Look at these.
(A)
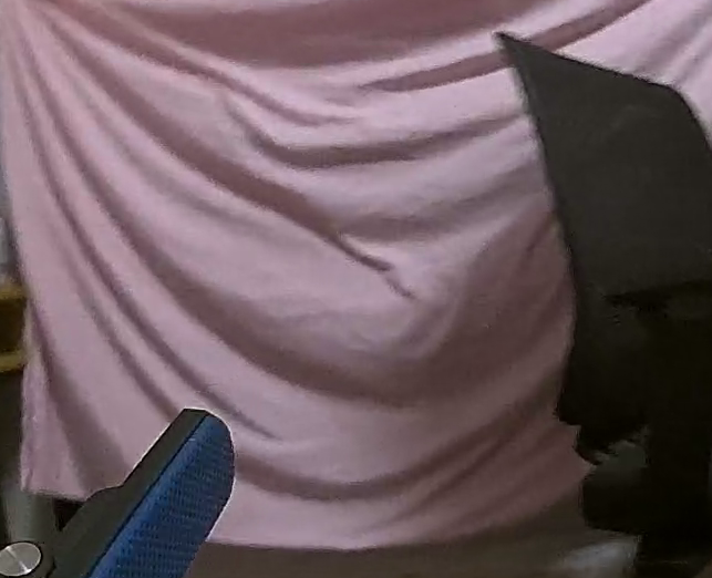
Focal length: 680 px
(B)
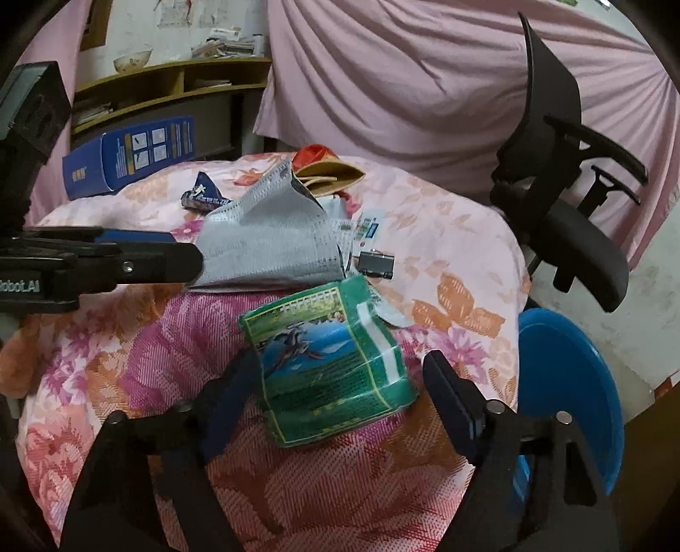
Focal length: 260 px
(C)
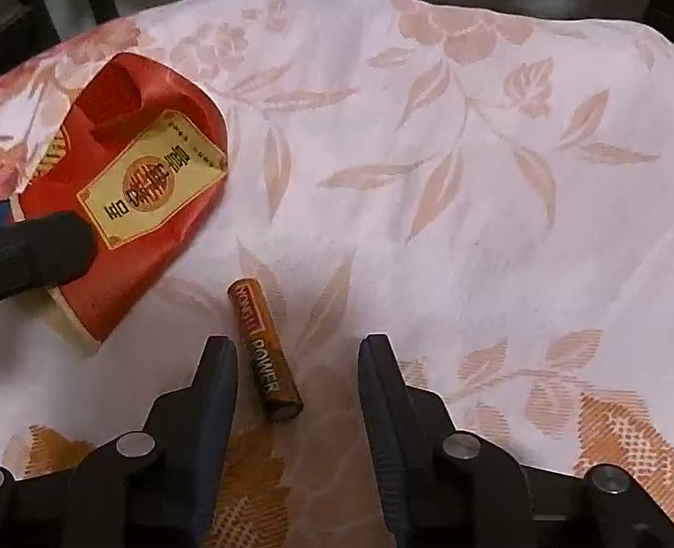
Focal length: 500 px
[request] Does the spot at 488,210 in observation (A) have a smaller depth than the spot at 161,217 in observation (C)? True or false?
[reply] false
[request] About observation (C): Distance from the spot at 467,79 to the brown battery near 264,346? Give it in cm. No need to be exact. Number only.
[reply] 12
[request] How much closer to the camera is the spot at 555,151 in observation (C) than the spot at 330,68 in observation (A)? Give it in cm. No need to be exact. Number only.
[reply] 99
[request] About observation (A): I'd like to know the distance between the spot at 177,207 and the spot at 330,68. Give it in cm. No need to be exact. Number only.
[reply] 37
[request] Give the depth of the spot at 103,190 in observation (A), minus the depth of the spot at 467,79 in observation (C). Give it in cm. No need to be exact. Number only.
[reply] 107
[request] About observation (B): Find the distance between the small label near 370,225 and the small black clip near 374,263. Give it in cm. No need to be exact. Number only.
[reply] 6
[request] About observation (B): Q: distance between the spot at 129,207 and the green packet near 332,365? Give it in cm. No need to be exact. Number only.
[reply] 27
